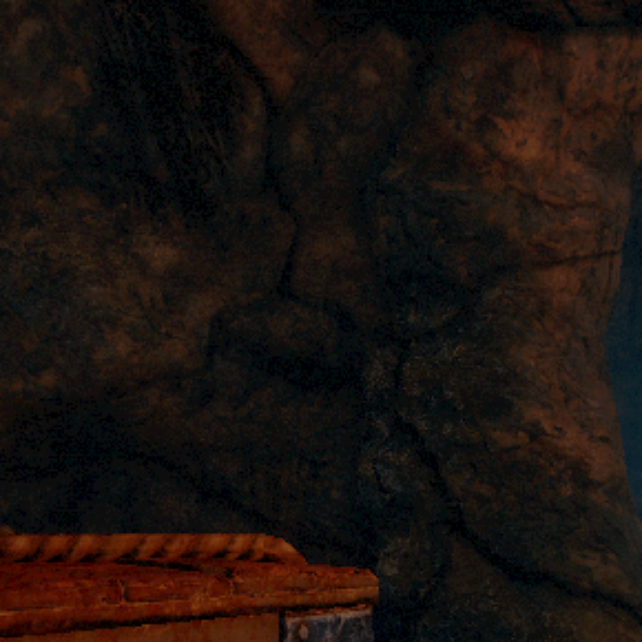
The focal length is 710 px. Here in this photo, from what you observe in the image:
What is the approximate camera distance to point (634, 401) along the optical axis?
46.6 ft

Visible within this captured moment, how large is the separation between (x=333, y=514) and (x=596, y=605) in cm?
166

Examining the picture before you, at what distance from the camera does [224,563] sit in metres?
1.15

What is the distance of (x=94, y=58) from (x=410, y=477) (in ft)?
11.2

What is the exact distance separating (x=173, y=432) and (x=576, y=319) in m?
2.83

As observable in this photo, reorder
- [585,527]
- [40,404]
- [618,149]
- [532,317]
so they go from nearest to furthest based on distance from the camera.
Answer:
1. [40,404]
2. [585,527]
3. [532,317]
4. [618,149]

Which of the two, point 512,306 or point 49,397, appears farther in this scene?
point 512,306

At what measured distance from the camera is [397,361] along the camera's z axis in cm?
527

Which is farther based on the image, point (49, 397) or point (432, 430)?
point (432, 430)

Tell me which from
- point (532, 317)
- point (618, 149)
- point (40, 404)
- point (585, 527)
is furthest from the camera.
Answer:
point (618, 149)

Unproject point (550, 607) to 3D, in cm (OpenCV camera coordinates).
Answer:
(128, 165, 435)

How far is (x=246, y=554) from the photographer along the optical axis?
4.38 ft

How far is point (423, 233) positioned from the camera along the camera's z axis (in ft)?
17.0

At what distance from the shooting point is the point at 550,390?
463 centimetres

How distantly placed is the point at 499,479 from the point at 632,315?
24.3ft

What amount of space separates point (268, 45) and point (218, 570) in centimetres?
410

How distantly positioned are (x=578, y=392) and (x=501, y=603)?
1.37 m

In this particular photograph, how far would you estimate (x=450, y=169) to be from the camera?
5.02 meters

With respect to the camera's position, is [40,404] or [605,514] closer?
[40,404]

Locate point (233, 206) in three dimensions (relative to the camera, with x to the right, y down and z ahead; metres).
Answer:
(-0.63, -0.80, 4.90)

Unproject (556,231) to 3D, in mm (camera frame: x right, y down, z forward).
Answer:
(1502, -592, 4927)

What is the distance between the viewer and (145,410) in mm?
4811

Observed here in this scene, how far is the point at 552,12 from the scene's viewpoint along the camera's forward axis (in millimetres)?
4570
